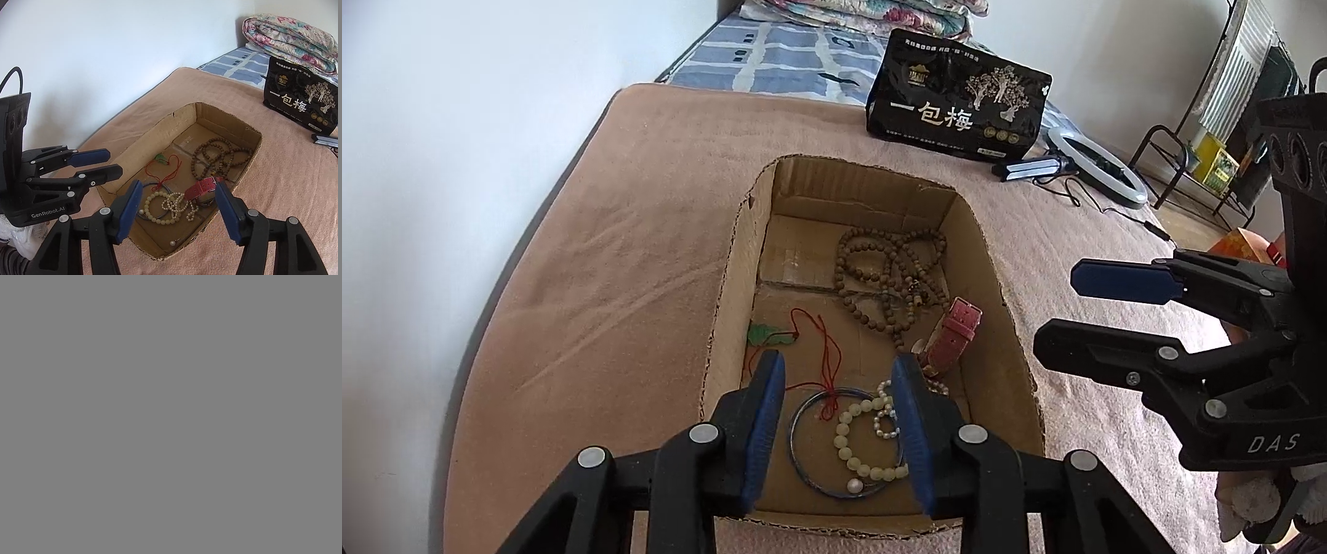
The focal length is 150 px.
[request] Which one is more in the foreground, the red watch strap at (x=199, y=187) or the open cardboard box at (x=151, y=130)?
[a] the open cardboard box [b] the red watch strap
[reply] b
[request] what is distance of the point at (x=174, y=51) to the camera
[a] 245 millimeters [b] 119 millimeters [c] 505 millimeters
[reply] c
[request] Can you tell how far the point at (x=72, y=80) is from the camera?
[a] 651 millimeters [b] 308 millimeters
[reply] b
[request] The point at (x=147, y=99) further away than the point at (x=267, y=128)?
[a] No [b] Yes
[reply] b
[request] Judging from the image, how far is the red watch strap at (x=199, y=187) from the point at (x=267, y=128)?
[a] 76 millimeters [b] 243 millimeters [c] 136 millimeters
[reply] b
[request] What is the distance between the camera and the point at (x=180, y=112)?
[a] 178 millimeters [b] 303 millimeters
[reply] b
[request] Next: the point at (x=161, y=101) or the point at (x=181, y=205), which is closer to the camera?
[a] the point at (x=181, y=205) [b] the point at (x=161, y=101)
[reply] a
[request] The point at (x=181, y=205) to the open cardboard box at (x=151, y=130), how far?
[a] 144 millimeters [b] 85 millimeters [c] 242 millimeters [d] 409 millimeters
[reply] a
